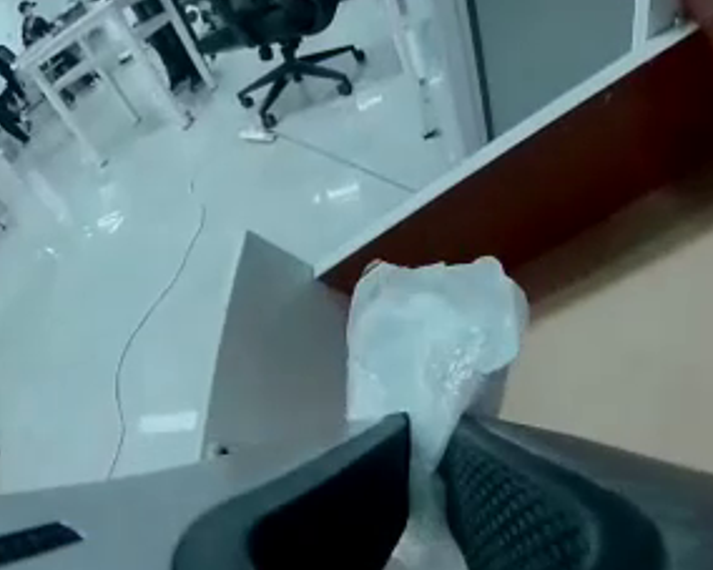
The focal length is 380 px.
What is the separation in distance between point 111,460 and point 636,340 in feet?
4.44

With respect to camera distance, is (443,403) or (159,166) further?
(159,166)

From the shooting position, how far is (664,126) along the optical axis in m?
0.19

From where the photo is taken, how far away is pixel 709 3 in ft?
0.34

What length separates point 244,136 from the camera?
1.68m

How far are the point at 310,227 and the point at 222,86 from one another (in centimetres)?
150.0

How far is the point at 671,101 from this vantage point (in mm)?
172

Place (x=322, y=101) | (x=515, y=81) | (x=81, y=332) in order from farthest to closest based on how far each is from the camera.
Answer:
1. (x=322, y=101)
2. (x=81, y=332)
3. (x=515, y=81)

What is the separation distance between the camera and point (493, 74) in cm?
56.9

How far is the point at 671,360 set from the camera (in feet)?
0.70

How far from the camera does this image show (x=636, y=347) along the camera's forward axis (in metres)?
0.23

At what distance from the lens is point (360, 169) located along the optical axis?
1.37 metres

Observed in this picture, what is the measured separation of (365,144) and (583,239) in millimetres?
1289

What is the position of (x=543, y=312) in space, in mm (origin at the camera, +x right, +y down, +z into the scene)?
(153, 26, 290)

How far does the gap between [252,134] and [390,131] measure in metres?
0.67

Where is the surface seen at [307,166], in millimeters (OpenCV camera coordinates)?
(-203, -463, 1462)

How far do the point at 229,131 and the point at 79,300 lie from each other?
1033mm

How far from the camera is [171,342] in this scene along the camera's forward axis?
1.20m

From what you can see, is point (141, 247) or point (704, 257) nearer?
point (704, 257)

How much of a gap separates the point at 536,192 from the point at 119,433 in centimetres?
132.2

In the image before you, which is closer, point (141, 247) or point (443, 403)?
point (443, 403)

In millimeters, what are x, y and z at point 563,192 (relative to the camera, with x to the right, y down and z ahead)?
(149, -65, 241)

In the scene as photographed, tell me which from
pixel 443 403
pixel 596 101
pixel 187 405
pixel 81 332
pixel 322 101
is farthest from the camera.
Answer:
pixel 322 101
